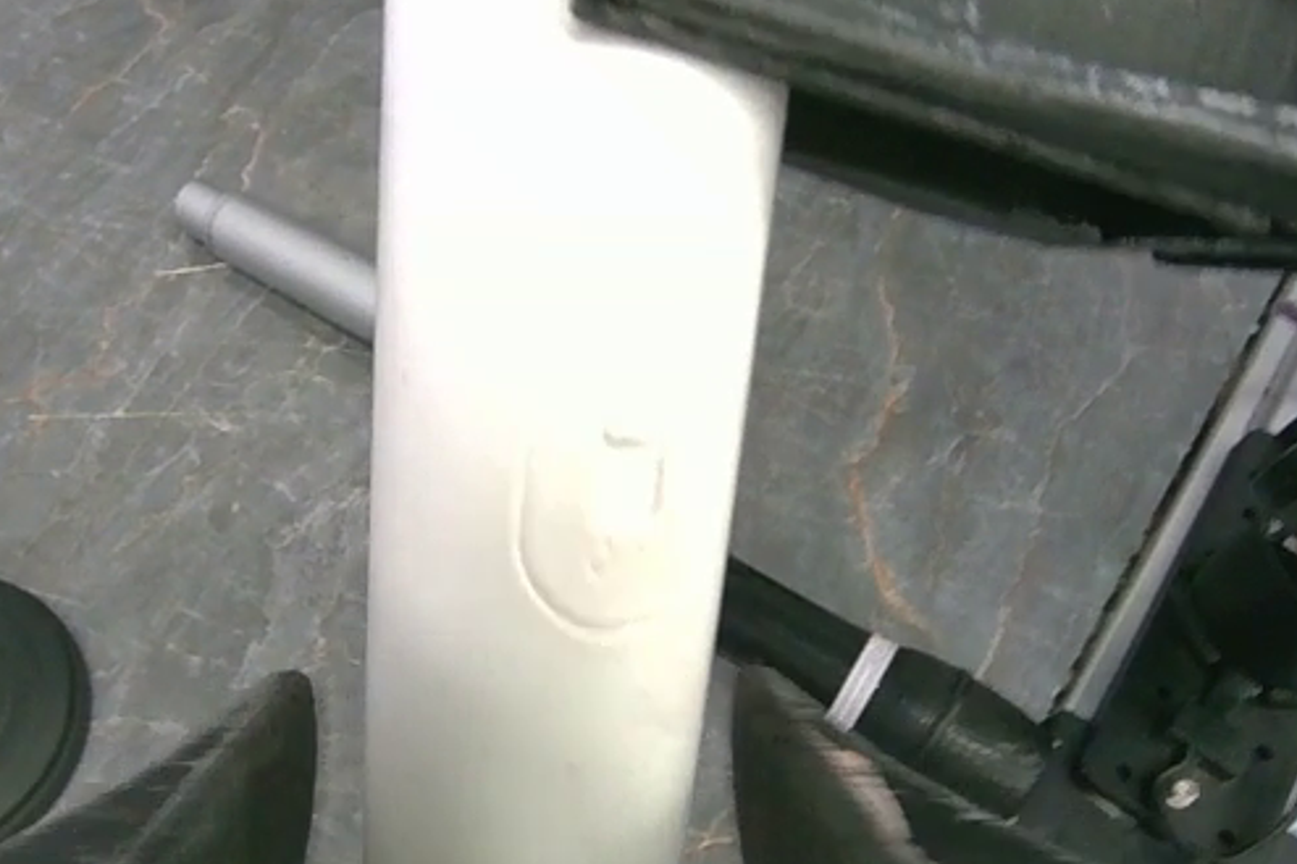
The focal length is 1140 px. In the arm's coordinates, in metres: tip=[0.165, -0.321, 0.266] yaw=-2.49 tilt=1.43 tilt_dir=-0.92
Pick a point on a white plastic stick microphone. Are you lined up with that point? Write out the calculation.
White plastic stick microphone: at (584, 151)
Where the gripper would land, going straight down: (520, 696)
Gap right in the image ≈ 0.002 m
Gap up in the image ≈ 0.009 m
Image right, in the arm's axes = (cos(yaw), sin(yaw)) = (cos(-2.49), sin(-2.49)) = (-0.795, -0.606)
Image up, in the arm's axes = (-sin(yaw), cos(yaw)) = (0.606, -0.795)
Move = gap right * image right + gap up * image up = 0.002 * (-0.795, -0.606) + 0.009 * (0.606, -0.795) = (0.004, -0.008) m
Goal = tip + move = (0.165, -0.321) + (0.004, -0.008) = (0.169, -0.329) m
Length of the move = sqrt(0.004^2 + (-0.008)^2) = 0.009 m
Lined up (within 0.02 m)? 0.009 < 0.02, so yes
